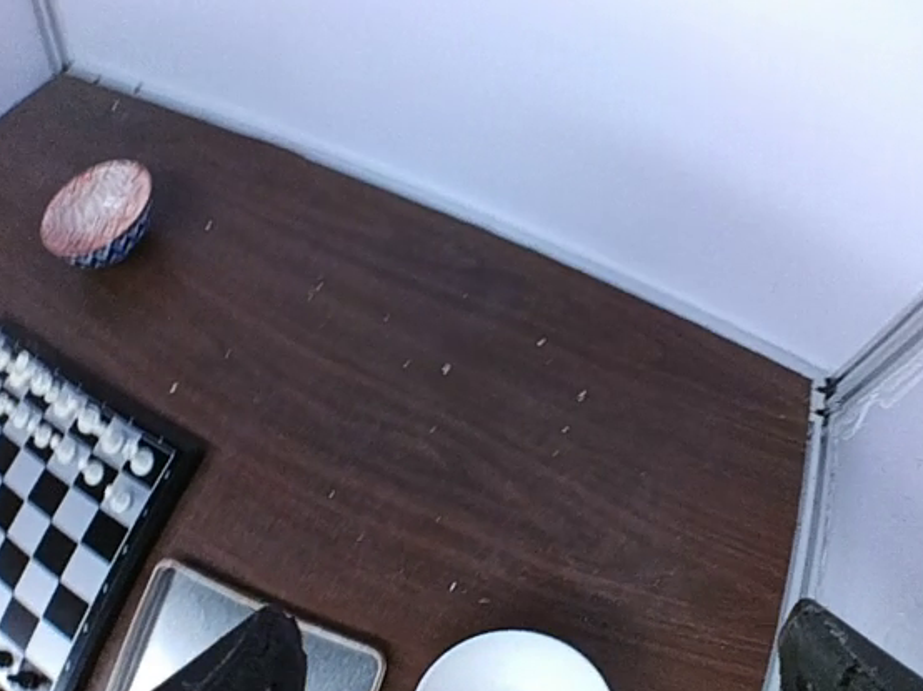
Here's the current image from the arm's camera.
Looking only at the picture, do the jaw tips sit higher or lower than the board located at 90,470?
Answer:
Lower
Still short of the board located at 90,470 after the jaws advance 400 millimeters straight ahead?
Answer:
No
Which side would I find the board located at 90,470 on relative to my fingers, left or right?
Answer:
left
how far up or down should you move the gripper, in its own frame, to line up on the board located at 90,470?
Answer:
125 millimeters down
